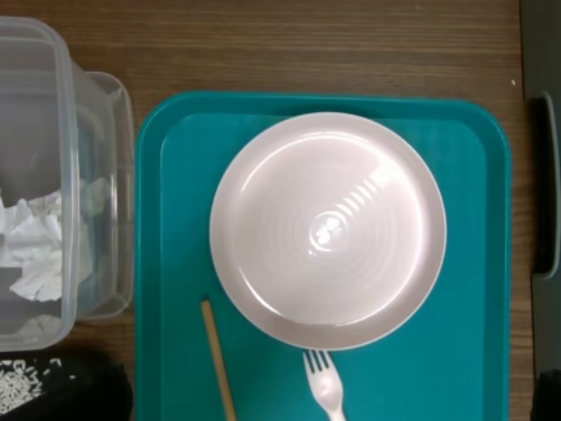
Could a small leftward step, from the camera's view, help line the gripper up with the thin wooden stick at (206, 301)? yes
If the image were spun half a turn in its own plane, would the thin wooden stick at (206, 301) lie to the right or left of the fork at (322, 372)? right
